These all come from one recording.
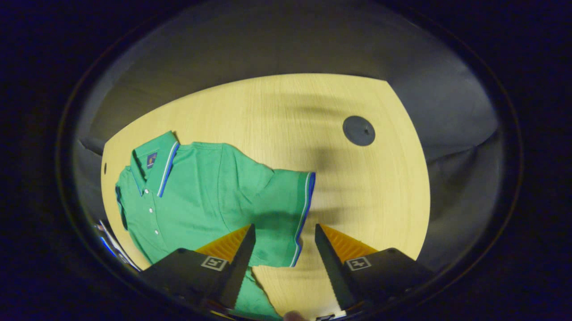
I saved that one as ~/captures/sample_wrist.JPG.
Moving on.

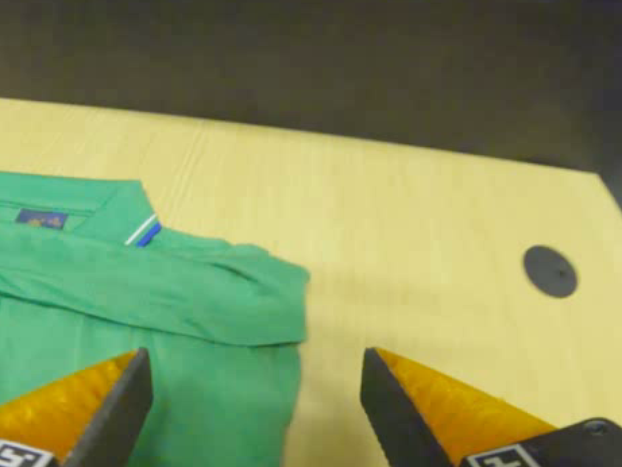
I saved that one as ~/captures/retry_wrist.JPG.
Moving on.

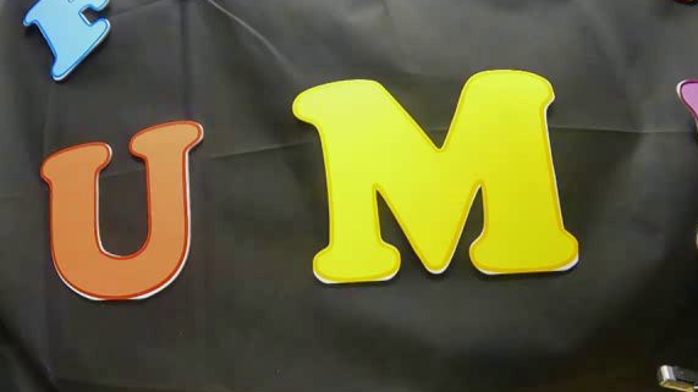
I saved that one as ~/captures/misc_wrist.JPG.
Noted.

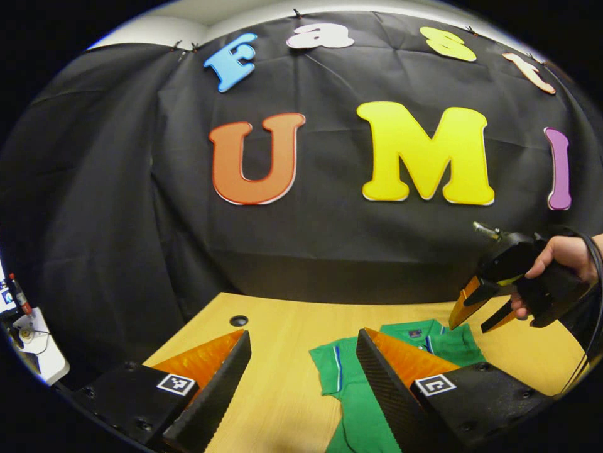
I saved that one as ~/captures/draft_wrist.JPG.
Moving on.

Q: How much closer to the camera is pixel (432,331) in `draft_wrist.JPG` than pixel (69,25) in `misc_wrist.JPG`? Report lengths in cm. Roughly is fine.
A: 19cm
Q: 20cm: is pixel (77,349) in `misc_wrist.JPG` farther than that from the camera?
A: yes
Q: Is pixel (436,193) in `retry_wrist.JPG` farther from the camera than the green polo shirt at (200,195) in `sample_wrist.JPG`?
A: yes
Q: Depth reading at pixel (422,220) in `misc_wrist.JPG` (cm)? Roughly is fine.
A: 44cm
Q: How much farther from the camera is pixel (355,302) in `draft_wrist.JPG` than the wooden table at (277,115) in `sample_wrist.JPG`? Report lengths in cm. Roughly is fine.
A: 32cm
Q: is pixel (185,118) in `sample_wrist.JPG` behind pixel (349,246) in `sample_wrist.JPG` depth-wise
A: yes
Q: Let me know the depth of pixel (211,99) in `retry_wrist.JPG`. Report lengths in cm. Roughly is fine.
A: 33cm
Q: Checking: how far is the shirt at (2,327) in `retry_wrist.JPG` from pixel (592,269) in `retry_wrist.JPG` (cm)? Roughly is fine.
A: 40cm
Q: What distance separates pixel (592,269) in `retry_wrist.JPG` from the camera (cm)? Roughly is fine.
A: 30cm
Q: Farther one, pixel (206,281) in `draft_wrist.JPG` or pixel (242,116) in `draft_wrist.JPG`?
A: pixel (206,281) in `draft_wrist.JPG`
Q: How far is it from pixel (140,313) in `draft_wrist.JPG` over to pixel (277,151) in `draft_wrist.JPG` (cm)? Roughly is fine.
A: 68cm
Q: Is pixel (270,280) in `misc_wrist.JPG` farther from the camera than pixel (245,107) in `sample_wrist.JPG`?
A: yes
